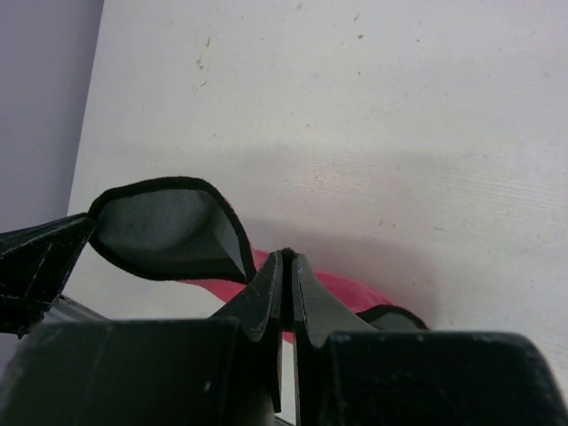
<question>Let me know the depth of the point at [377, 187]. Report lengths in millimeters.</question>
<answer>About 410 millimeters.</answer>
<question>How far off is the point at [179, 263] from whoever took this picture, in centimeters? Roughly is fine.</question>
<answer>About 32 centimeters.</answer>
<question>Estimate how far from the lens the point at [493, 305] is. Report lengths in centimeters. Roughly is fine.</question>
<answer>About 35 centimeters.</answer>
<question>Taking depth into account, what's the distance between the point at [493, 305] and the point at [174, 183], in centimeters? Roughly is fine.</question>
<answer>About 33 centimeters.</answer>
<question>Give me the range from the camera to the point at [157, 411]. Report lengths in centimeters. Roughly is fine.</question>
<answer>About 3 centimeters.</answer>
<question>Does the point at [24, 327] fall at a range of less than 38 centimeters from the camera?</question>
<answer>Yes.</answer>
